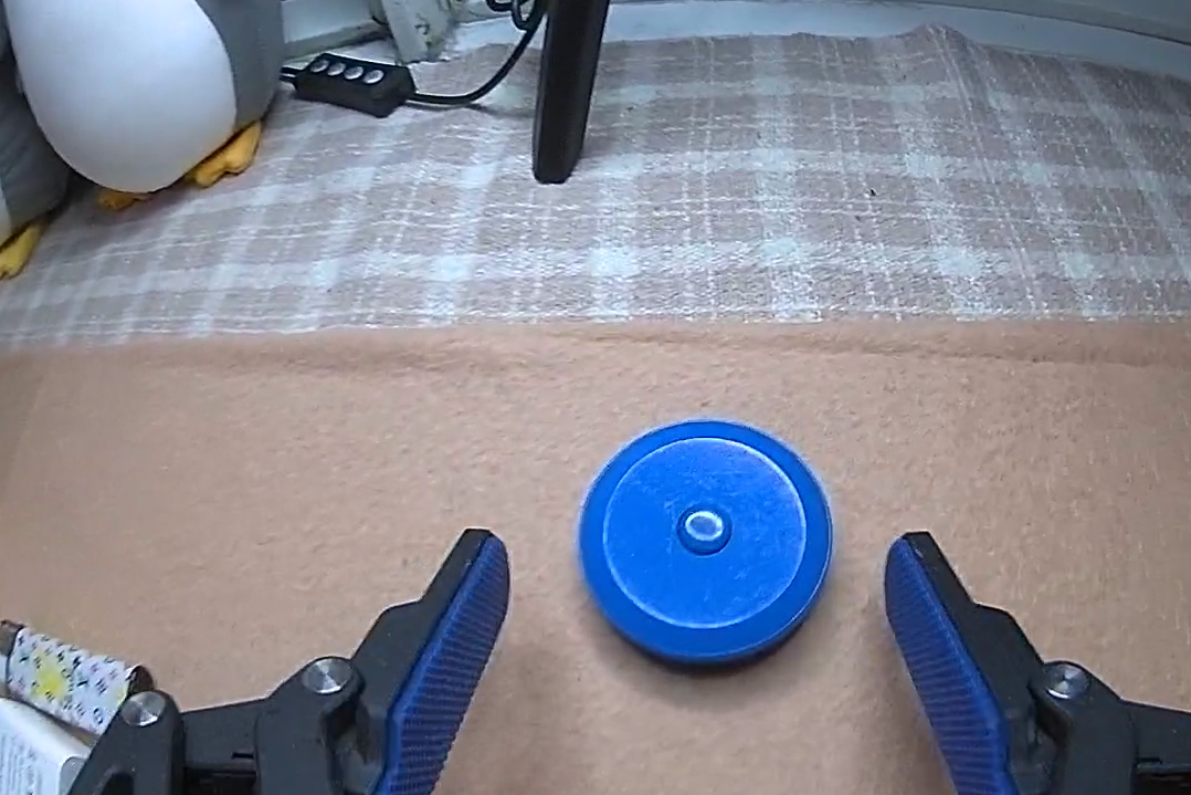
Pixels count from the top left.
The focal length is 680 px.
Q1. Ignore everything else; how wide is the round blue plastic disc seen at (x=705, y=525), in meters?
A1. about 0.048 m

